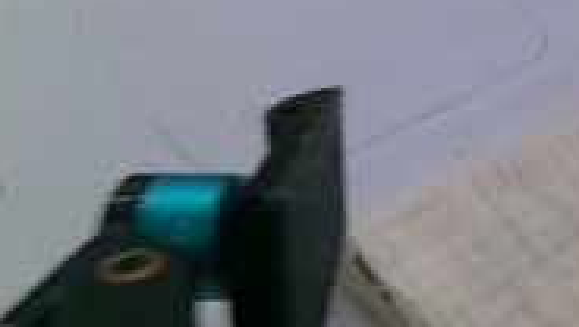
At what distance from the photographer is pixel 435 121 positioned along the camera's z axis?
0.212 meters

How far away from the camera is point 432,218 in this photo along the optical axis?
18.3 centimetres

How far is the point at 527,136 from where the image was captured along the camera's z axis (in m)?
0.205

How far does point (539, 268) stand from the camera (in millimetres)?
171

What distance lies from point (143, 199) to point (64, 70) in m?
0.161

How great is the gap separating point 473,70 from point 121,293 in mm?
185

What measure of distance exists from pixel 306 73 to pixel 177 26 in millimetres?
51

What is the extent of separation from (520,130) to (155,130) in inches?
4.35

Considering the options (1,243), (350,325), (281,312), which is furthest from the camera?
(1,243)

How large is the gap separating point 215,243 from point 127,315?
0.016 m

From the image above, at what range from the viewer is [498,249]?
17.6cm

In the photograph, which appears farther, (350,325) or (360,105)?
(360,105)

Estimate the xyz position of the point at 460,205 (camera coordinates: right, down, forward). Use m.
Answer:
(0.048, 0.012, 0.187)

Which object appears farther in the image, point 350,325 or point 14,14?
point 14,14

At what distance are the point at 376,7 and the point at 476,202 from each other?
0.101 metres

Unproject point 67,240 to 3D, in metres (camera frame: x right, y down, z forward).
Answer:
(-0.053, 0.018, 0.184)

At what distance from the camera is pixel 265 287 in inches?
3.04

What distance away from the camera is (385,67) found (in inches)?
9.08

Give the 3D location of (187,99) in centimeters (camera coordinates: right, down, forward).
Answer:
(-3.0, -2.0, 22.0)

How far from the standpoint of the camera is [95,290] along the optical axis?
0.068 metres

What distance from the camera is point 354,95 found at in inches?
8.67

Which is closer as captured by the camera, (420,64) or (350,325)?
(350,325)

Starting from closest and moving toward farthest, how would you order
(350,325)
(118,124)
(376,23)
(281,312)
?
(281,312) < (350,325) < (118,124) < (376,23)
